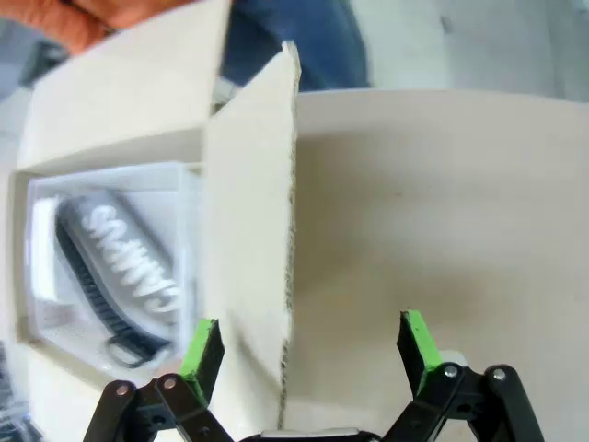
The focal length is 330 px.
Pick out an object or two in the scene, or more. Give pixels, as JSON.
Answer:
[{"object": "soft grey pouch", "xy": [121, 250]}]

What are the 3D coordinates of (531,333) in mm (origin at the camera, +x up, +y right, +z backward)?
(-92, 207, -231)

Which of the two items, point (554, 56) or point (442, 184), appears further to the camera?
point (554, 56)

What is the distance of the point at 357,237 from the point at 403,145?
0.090 meters

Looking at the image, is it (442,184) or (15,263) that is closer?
(442,184)

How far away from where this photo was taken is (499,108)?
0.247m

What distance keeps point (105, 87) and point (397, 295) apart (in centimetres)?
33.9

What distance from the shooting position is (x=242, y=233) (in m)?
0.145

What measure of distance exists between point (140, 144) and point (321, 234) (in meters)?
0.182

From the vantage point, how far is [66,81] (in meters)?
0.306

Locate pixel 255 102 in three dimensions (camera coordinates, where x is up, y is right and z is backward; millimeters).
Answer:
(57, -18, -144)

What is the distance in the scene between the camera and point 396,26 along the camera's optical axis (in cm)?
107.8

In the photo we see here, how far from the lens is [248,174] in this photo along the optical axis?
0.467ft

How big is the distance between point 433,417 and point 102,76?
373 millimetres

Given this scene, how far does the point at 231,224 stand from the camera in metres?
0.153

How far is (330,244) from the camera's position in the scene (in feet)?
0.968

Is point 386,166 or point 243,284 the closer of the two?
point 243,284

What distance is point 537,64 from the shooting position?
0.894 m
